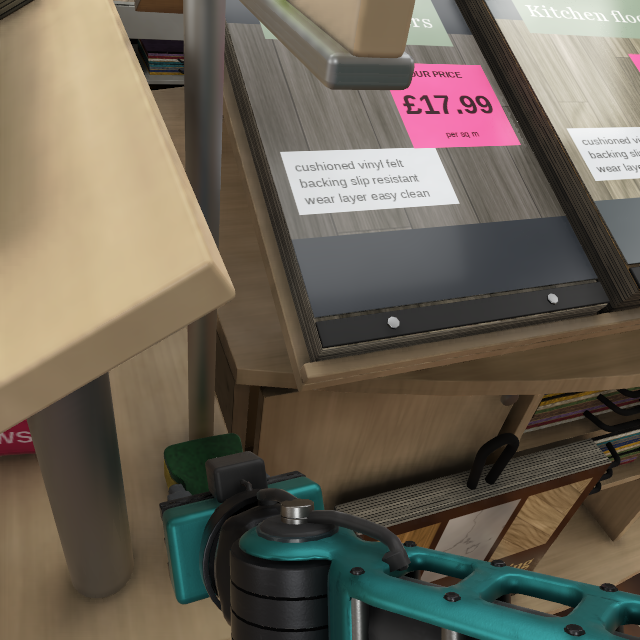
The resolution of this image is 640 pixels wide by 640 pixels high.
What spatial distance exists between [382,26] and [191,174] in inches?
10.64

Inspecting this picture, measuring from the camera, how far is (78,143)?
0.745 ft

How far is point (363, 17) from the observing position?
0.346 ft

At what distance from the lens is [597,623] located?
17.8 cm

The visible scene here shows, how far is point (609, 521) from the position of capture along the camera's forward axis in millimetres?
1254

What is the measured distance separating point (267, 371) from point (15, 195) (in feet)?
1.303

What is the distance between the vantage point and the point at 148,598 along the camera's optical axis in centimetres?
42.2

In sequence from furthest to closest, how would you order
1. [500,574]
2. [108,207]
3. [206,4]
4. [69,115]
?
[206,4], [69,115], [500,574], [108,207]

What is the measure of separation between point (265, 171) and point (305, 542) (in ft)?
1.006

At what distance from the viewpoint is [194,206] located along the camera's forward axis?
0.180 meters

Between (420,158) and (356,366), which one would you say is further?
(420,158)

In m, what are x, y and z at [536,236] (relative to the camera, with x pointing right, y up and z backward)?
(0.185, 0.071, -0.501)

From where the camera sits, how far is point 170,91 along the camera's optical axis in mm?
1154

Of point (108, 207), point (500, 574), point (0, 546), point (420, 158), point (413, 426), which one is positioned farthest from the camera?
point (413, 426)

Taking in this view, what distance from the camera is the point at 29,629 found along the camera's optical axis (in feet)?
1.301

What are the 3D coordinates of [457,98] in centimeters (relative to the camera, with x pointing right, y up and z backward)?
(13.0, 21.0, -55.5)

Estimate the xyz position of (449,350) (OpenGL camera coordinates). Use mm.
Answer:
(99, -23, -448)

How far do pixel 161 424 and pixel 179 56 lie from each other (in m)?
2.465

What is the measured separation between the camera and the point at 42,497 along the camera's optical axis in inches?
18.56

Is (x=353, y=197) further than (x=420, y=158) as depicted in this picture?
No

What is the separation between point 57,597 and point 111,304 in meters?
0.352

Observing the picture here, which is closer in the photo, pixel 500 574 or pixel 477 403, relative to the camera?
pixel 500 574

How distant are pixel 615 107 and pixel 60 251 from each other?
0.581 meters
